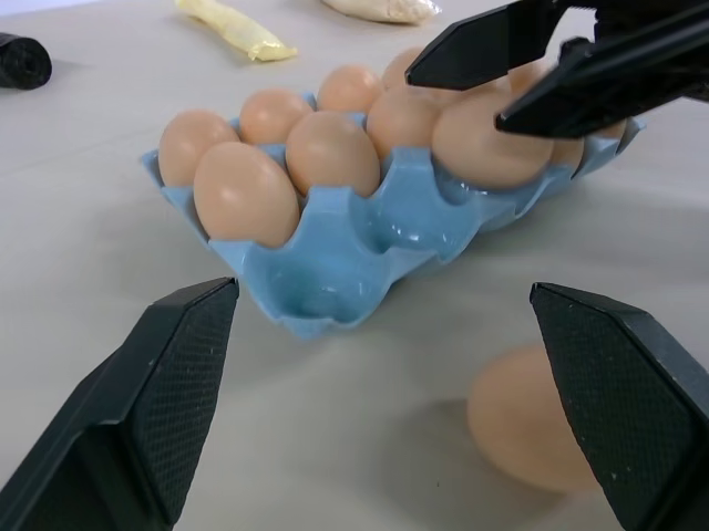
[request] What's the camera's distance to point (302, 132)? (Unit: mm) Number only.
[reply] 182
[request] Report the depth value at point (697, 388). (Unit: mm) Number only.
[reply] 60
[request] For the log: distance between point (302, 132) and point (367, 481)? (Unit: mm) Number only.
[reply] 134
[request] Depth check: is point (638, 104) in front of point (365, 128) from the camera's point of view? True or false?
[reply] true
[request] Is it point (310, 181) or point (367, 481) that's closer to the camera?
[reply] point (367, 481)
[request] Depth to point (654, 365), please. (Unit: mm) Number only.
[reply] 64
